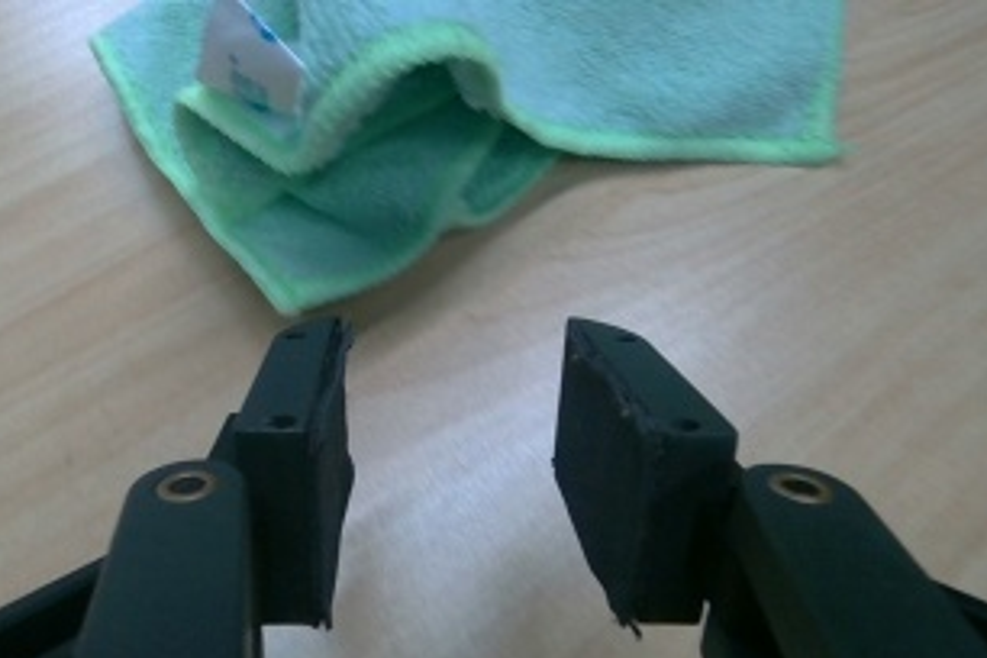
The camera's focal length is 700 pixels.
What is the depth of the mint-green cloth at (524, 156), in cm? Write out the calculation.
Actual size ≈ 18.2 cm
Edges: (149, 156), (833, 156)
Size in the image = 833 - 149 = 684 px
Distance from the camera = focal length · actual size / size in the image = 700 · 18.2 / 684 = 18.6 cm
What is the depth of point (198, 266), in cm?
17.1
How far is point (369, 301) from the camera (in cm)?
16.6
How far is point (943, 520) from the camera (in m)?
0.14
